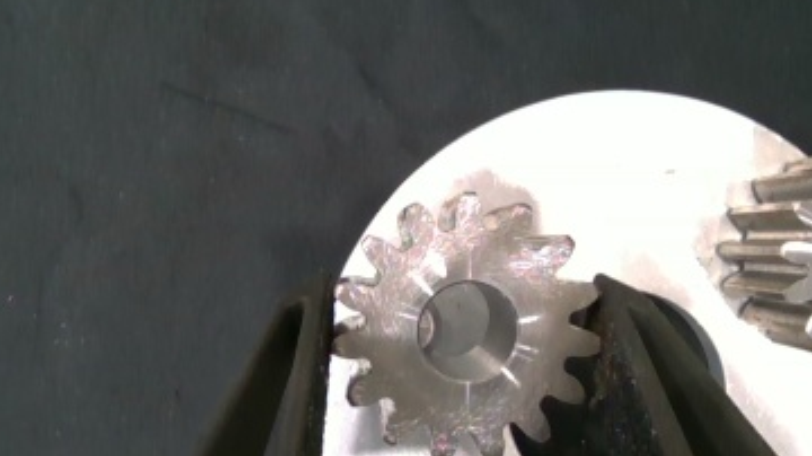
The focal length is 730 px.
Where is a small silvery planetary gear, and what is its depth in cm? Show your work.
Location: (470, 265)
Edges: (465, 193), (465, 432)
Span in pixels = 432 - 193 = 239 px
True span ≈ 3.8 cm
Depth = focal length · true span / span in pixels = 730 · 3.8 / 239 = 11.6 cm
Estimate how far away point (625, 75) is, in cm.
16.7
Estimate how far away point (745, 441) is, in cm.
8.9
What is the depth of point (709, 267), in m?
0.17
